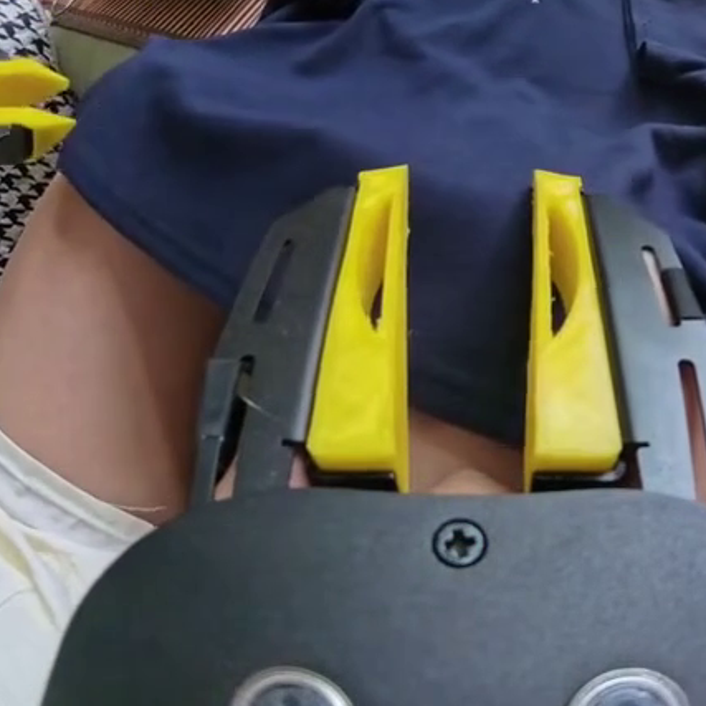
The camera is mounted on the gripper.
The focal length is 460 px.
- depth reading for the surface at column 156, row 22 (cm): 48.2
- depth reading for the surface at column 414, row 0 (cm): 38.0
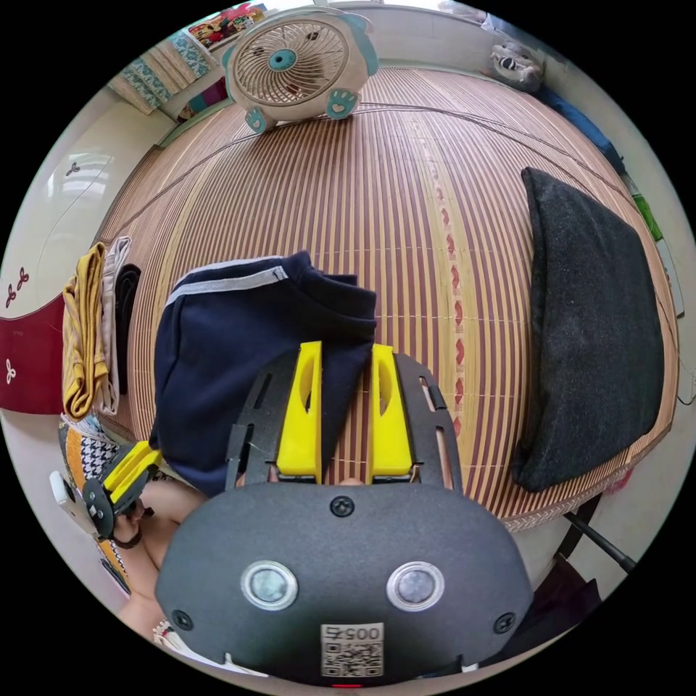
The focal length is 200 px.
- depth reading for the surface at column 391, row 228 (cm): 20.6
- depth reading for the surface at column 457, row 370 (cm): 18.6
